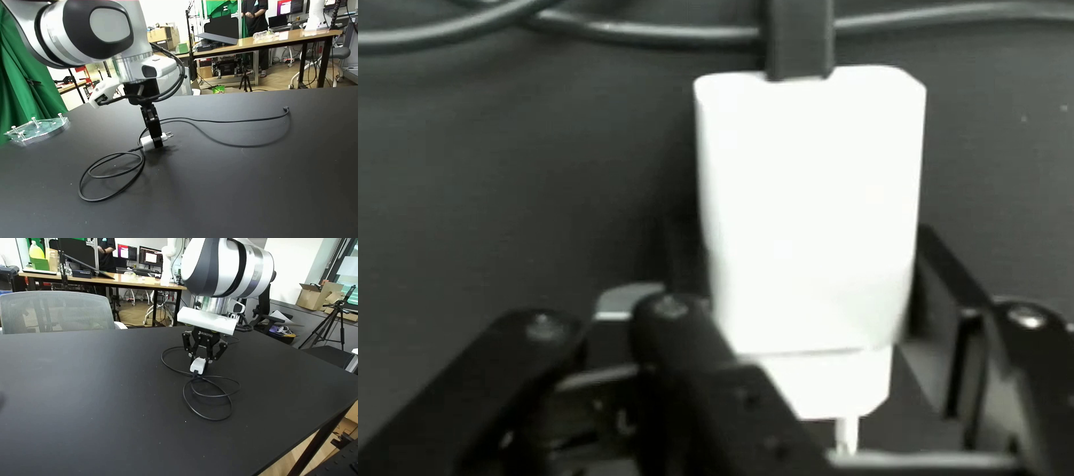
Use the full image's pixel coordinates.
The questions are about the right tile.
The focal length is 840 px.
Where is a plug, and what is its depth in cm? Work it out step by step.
Pixel: (812, 212)
Endpoints: (808, 78), (824, 418)
Apparent size = sqrt((824 - 808)^2 + (418 - 78)^2) = 340 px
Physical size: about 6.5 cm
Distance from the camera = focal length * physical size / apparent size = 840 * 6.5 / 340 = 16.1 cm
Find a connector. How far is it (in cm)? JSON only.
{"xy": [798, 9], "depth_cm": 14.4}
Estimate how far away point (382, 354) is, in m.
0.19
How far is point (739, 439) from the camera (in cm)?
9.0
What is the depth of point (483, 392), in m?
0.10
